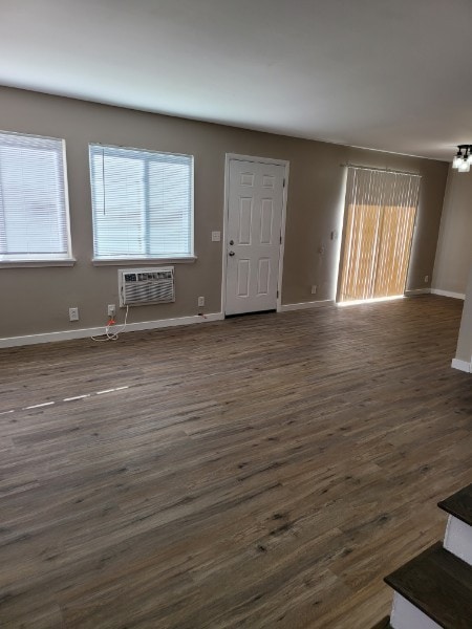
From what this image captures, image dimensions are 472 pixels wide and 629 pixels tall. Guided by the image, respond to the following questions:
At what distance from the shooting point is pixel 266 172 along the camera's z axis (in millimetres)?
5430

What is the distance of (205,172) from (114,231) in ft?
4.44

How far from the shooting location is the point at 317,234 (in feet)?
20.2

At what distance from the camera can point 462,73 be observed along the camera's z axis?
2873 mm

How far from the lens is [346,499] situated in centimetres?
206

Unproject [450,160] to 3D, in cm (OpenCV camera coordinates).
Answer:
(395, -283, 732)

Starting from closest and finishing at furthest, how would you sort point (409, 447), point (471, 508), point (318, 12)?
point (471, 508), point (318, 12), point (409, 447)

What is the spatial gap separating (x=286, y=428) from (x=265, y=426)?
146 millimetres

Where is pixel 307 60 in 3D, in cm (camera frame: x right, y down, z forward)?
(49, -172, 268)

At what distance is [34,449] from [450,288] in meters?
7.80

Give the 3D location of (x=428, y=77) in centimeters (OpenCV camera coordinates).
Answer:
(143, -176, 294)

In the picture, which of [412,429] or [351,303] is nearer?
[412,429]

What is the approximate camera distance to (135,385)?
339cm

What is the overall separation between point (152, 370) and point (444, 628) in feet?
9.53

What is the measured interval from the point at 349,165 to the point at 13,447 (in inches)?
228

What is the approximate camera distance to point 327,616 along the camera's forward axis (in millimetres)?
1446

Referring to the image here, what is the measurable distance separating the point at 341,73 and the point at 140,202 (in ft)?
8.33

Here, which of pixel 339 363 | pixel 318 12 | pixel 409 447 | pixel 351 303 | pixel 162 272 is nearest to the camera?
pixel 318 12

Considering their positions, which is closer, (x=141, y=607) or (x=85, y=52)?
(x=141, y=607)

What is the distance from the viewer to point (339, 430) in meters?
2.74

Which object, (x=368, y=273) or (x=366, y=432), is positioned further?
(x=368, y=273)

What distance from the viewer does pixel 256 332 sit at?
4.98 meters

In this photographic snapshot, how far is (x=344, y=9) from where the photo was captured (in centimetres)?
202
